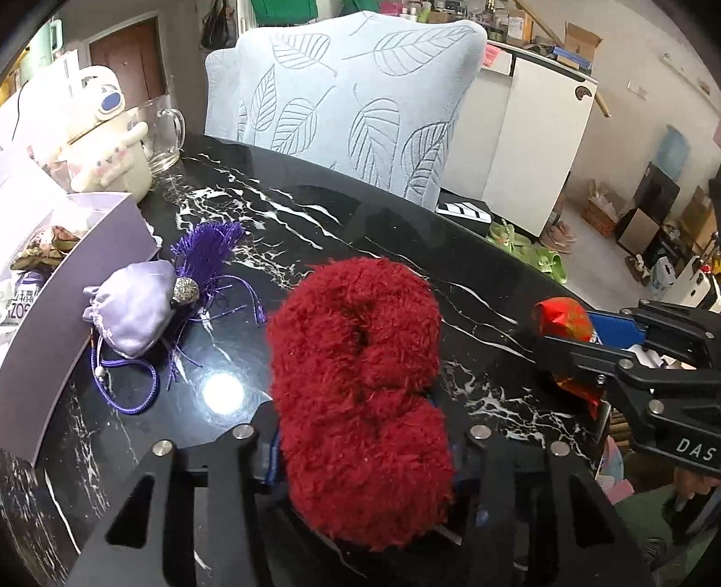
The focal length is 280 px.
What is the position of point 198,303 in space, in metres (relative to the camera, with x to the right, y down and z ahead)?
(-0.101, 0.006, 0.155)

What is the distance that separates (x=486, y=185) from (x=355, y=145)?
124.7 centimetres

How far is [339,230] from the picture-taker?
7.92 inches

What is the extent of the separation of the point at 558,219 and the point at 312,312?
1917 millimetres

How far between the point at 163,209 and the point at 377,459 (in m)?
0.30

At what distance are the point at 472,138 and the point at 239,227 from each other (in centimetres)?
140.3

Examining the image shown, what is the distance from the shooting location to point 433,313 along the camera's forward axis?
0.10 meters

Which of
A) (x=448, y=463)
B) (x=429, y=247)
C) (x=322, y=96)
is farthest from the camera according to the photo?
(x=322, y=96)

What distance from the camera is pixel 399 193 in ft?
1.16

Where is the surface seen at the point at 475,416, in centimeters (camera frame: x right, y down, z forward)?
(5.5, 5.8, 11.6)

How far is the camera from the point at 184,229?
0.674 ft

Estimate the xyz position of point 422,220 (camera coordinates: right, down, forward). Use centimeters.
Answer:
(4.9, -5.8, 21.3)

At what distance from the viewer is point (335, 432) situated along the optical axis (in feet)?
0.23

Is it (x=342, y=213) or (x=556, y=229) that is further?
(x=556, y=229)

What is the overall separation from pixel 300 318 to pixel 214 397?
7.3cm

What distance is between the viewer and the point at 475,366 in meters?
0.13

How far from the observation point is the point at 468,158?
1.28m

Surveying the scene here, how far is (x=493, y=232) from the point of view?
131.3 cm

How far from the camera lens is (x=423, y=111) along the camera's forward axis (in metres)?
0.29

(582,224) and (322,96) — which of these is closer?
(322,96)

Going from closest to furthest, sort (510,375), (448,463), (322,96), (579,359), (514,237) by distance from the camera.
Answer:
(448,463), (579,359), (510,375), (322,96), (514,237)

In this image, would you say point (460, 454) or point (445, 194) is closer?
point (460, 454)
